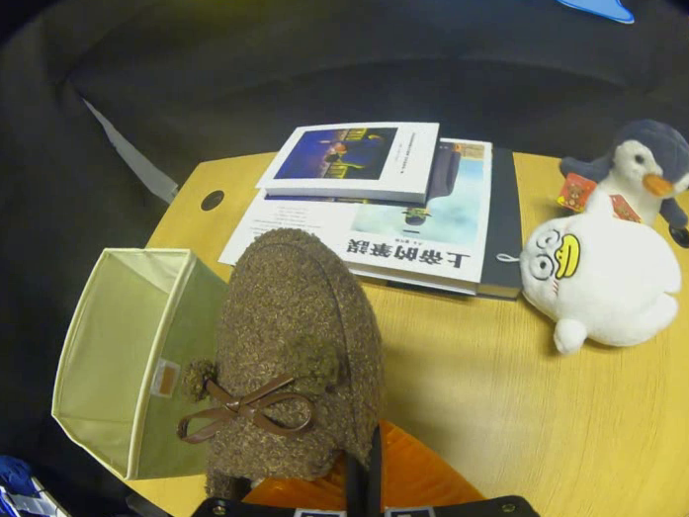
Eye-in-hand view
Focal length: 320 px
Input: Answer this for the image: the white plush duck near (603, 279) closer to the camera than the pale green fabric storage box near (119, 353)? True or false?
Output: true
